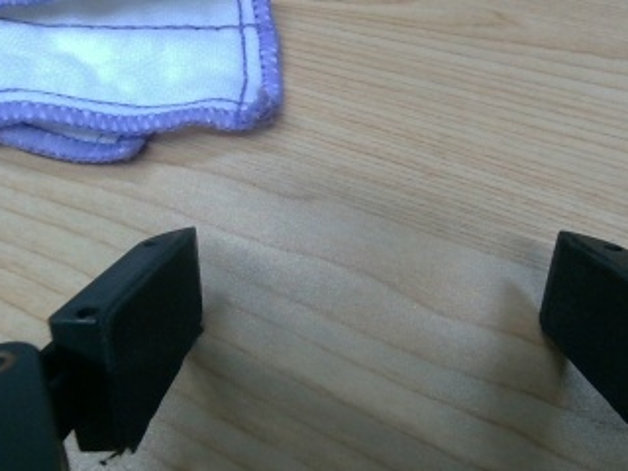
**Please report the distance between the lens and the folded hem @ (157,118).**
~122 millimeters

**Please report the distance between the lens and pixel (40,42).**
~130 millimeters

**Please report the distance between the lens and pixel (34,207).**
~118 millimeters

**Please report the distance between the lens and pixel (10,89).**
~119 millimeters

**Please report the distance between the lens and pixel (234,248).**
~110 millimeters

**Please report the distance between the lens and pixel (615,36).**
~142 millimeters

